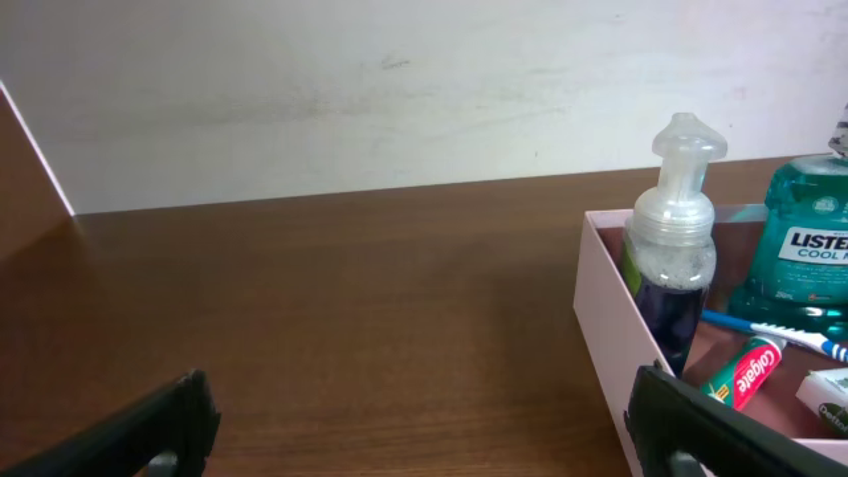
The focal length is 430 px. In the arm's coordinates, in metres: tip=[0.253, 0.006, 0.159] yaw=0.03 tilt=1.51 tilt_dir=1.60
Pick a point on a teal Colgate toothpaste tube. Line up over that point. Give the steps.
Teal Colgate toothpaste tube: pixel (732, 386)
Going straight down, the gripper lands: below the picture
Offset right in the picture: about 0.181 m
Offset up in the picture: about 0.120 m
Picture right, in the arm's axes = (cos(yaw), sin(yaw)) = (cos(0.03), sin(0.03)) = (1.000, 0.030)
Picture up, in the arm's axes = (-sin(yaw), cos(yaw)) = (-0.030, 1.000)
Move = offset right * picture right + offset up * picture up = 0.181 * (1.000, 0.030) + 0.120 * (-0.030, 1.000) = (0.177, 0.125) m
New position = tip + move = (0.253, 0.006) + (0.177, 0.125) = (0.430, 0.131) m
Distance to move = sqrt(0.177^2 + 0.125^2) = 0.217 m
Lined up already (within 0.02 m)? 0.217 >= 0.02, so no
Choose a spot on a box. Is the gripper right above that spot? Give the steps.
Box: pixel (614, 329)
Going straight down, the gripper lands: below the picture
Offset right in the picture: about 0.111 m
Offset up in the picture: about 0.143 m
Picture right, in the arm's axes = (cos(yaw), sin(yaw)) = (cos(0.03), sin(0.03)) = (1.000, 0.030)
Picture up, in the arm's axes = (-sin(yaw), cos(yaw)) = (-0.030, 1.000)
Move = offset right * picture right + offset up * picture up = 0.111 * (1.000, 0.030) + 0.143 * (-0.030, 1.000) = (0.107, 0.146) m
New position = tip + move = (0.253, 0.006) + (0.107, 0.146) = (0.360, 0.152) m
Distance to move = sqrt(0.107^2 + 0.146^2) = 0.181 m
Lined up (within 0.02 m)? 0.181 >= 0.02, so no
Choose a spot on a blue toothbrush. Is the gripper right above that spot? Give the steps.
Blue toothbrush: pixel (811, 339)
Going straight down, the gripper lands: below the picture
Offset right in the picture: about 0.260 m
Offset up in the picture: about 0.158 m
Picture right, in the arm's axes = (cos(yaw), sin(yaw)) = (cos(0.03), sin(0.03)) = (1.000, 0.030)
Picture up, in the arm's axes = (-sin(yaw), cos(yaw)) = (-0.030, 1.000)
Move = offset right * picture right + offset up * picture up = 0.260 * (1.000, 0.030) + 0.158 * (-0.030, 1.000) = (0.255, 0.166) m
New position = tip + move = (0.253, 0.006) + (0.255, 0.166) = (0.508, 0.172) m
Distance to move = sqrt(0.255^2 + 0.166^2) = 0.304 m
Lined up (within 0.02 m)? 0.304 >= 0.02, so no
